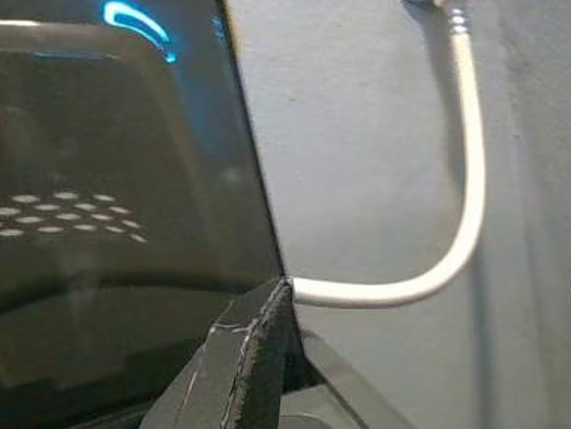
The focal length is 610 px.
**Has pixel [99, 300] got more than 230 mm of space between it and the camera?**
Yep.

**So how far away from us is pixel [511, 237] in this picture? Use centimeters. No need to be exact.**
68

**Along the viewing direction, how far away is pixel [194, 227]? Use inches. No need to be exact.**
15

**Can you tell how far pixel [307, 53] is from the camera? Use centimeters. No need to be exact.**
57

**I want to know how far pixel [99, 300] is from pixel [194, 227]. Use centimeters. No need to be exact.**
7

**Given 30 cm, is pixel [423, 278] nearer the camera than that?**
Nope.

